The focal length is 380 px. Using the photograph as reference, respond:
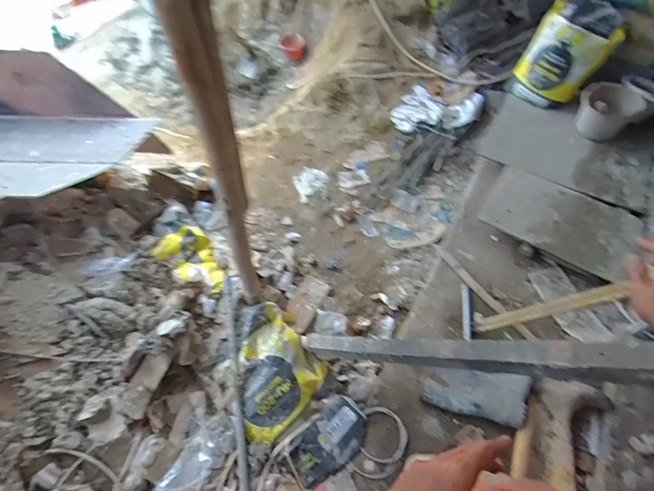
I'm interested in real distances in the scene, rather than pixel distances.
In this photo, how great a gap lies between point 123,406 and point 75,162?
101.2cm

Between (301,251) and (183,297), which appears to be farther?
(301,251)

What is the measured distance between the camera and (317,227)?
1983 mm

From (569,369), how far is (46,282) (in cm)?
148.9

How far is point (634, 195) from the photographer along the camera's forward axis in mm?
1675

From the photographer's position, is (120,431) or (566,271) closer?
(120,431)

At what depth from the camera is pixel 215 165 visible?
93.3cm

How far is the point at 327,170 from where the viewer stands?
86.01 inches

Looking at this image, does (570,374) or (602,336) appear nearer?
(570,374)

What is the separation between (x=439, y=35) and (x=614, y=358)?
2.468 metres

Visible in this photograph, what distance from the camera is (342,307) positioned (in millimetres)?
1739

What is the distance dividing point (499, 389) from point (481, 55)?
6.899 feet

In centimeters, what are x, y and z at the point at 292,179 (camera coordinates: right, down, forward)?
(-19.8, -37.8, 215.1)

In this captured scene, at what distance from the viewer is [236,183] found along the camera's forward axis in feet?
3.276

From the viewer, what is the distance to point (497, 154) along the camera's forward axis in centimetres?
225.2

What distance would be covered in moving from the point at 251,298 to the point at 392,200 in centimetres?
101.4

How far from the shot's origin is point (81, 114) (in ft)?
5.858

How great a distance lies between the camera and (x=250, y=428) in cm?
123.1

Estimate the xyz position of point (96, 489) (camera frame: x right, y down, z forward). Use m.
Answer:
(-0.636, 0.673, 1.032)

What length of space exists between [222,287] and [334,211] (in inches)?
30.37

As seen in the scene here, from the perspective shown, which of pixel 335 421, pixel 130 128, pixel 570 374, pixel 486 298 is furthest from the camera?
pixel 130 128

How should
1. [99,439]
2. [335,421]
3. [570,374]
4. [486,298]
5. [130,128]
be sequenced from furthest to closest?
[130,128]
[486,298]
[335,421]
[99,439]
[570,374]

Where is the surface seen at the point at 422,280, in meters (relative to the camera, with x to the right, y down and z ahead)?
(0.447, 0.162, 1.767)
